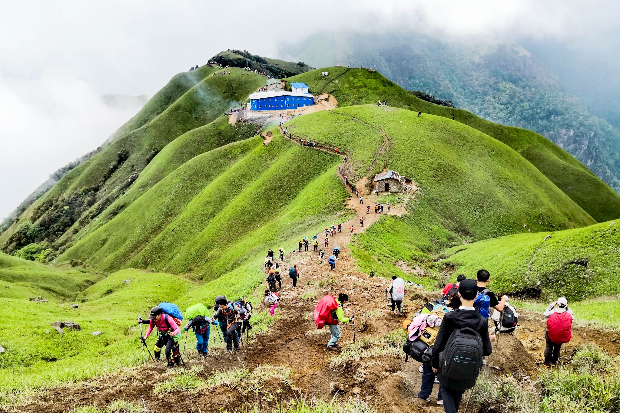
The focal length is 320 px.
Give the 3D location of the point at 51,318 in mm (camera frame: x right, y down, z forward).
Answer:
(-22991, 10006, 28340)

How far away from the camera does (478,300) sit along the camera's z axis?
8425 millimetres

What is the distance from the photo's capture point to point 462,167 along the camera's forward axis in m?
59.1

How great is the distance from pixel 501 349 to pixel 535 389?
2162 mm

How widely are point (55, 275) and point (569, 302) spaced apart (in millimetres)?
72492

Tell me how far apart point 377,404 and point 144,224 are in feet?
251

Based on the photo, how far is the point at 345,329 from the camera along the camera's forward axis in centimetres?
1396

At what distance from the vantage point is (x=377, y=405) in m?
7.35

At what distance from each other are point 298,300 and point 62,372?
11620 mm

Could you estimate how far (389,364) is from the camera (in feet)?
30.1

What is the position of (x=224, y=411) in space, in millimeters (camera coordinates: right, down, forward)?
(-2003, 4832, 7491)

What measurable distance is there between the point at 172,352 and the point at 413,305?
11.6 m

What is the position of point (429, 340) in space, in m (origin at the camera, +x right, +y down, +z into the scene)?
(2.68, 3.00, 7.14)

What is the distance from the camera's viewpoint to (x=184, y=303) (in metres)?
35.0

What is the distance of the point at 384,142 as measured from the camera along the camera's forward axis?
64.2 meters

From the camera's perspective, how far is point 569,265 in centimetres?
2456

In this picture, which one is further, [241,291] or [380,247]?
[380,247]

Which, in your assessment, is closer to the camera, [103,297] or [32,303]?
[32,303]

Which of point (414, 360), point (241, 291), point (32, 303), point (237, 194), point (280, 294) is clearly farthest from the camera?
point (237, 194)

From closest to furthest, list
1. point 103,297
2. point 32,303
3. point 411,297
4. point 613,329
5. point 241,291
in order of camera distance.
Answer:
point 613,329 < point 411,297 < point 241,291 < point 32,303 < point 103,297

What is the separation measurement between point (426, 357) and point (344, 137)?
67.2 m

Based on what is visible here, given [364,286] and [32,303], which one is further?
[32,303]

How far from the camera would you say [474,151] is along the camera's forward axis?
65945 mm
